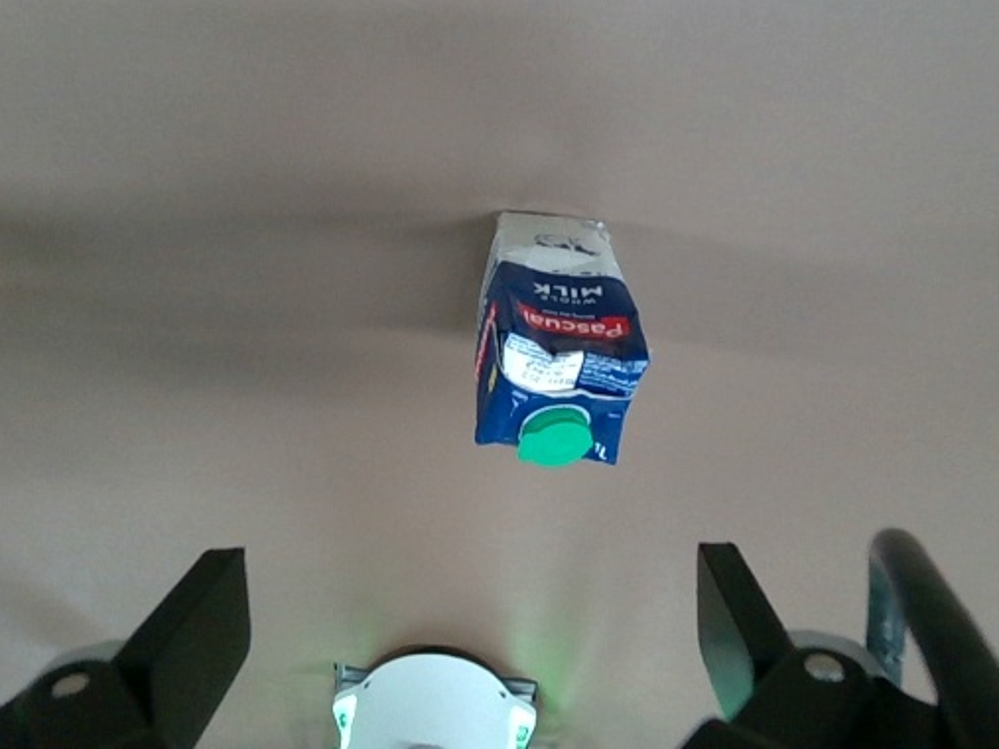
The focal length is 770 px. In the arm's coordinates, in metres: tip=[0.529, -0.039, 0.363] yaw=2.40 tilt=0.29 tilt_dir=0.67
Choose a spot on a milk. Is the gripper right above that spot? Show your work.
Milk: pixel (558, 361)
Spot straight below the gripper: (525, 151)
Offset right in the picture ~ 0.021 m
Offset up in the picture ~ -0.043 m
Picture right, in the arm's axes = (cos(yaw), sin(yaw)) = (cos(2.40), sin(2.40)) = (-0.737, 0.675)
Picture up, in the arm's axes = (-sin(yaw), cos(yaw)) = (-0.675, -0.737)
Move = offset right * picture right + offset up * picture up = 0.021 * (-0.737, 0.675) + (-0.043) * (-0.675, -0.737) = (0.014, 0.046) m
Goal = tip + move = (0.529, -0.039) + (0.014, 0.046) = (0.543, 0.007) m
Length of the move = sqrt(0.014**2 + 0.046**2) = 0.048 m
Lined up (within 0.02 m)? 0.048 >= 0.02, so no
